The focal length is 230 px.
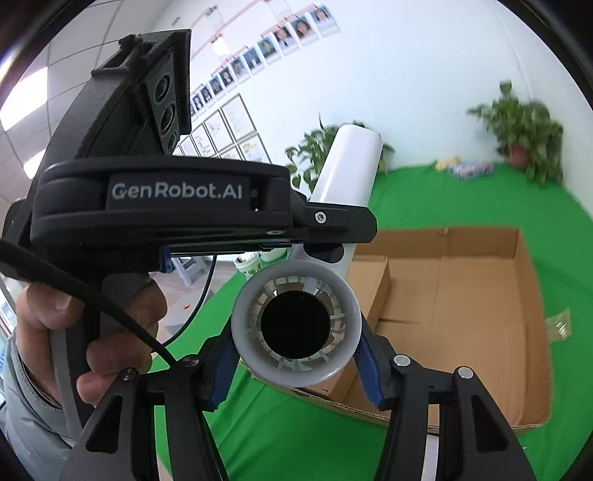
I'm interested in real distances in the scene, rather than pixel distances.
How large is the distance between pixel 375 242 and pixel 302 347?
47.6 cm

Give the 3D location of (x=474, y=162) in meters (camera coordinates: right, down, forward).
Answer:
(0.842, -0.442, 0.760)

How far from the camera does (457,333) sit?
0.939 ft

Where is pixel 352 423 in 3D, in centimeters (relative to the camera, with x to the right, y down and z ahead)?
(7.9, 23.6, 25.0)

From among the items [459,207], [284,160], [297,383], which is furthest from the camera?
[284,160]

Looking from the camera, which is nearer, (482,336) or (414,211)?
(482,336)

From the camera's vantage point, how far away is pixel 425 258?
18.24 inches

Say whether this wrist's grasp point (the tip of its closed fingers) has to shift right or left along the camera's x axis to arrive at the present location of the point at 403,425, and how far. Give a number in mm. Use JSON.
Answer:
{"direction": "right", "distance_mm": 30}

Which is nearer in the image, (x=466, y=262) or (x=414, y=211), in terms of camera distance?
(x=466, y=262)

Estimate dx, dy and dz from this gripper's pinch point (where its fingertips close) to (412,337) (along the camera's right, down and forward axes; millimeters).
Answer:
(191, 99, 196)

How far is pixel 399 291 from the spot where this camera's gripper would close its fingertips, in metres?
0.360

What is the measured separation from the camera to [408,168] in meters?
1.085

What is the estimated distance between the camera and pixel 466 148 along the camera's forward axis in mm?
865

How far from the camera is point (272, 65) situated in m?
1.124

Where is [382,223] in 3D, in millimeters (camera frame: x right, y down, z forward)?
(279, -106, 696)

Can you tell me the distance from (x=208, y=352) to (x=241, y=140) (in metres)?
1.942

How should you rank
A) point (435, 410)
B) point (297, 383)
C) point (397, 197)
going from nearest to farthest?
point (297, 383), point (435, 410), point (397, 197)

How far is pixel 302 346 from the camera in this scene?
0.098 meters

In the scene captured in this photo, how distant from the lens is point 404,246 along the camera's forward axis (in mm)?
487

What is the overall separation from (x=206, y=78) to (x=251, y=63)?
0.557m

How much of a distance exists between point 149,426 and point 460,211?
79.2cm

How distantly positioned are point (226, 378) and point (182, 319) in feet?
5.889

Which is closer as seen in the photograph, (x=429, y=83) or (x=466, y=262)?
(x=466, y=262)

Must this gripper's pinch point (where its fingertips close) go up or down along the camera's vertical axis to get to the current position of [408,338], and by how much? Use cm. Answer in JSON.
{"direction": "down", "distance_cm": 10.0}

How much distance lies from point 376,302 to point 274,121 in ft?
4.983

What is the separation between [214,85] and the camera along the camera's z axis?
1.439 metres

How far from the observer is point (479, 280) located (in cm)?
33.7
